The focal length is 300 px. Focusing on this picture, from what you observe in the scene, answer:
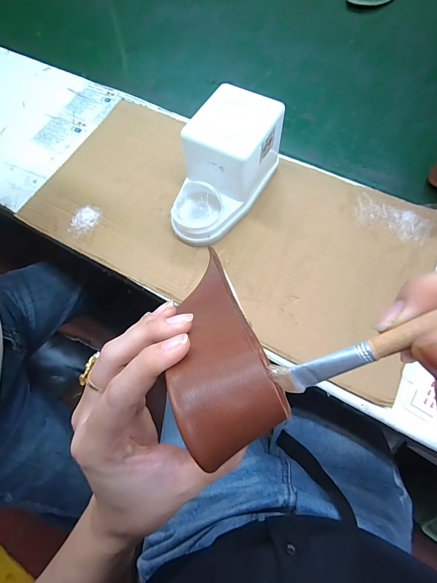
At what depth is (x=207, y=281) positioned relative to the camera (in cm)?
23.1

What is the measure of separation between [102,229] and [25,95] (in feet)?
1.201

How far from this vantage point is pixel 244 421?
0.424 ft

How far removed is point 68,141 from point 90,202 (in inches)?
5.81

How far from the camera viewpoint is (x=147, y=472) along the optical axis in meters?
0.161

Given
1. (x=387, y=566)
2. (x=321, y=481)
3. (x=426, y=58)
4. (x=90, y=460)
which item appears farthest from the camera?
(x=426, y=58)

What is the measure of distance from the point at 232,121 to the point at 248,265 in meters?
0.182

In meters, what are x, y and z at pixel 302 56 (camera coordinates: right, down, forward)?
(0.166, -0.464, 0.590)

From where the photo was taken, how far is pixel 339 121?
53.1 cm

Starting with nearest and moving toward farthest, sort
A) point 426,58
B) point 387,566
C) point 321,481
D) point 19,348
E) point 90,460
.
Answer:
point 90,460
point 387,566
point 321,481
point 19,348
point 426,58

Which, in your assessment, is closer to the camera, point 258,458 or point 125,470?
point 125,470

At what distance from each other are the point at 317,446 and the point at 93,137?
0.616m

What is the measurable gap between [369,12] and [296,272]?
677 mm

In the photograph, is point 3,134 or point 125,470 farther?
point 3,134

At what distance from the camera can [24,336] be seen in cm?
53.5

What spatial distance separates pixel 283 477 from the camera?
41.1 centimetres

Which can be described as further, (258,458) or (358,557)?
(258,458)

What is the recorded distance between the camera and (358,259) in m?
0.393

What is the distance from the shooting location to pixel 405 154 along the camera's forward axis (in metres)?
0.502

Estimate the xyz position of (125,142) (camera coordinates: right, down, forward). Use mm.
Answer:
(-155, -248, 497)

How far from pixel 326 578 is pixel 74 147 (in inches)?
24.87

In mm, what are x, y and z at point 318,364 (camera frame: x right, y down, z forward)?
(41, 30, 122)

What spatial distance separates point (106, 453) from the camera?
0.486ft
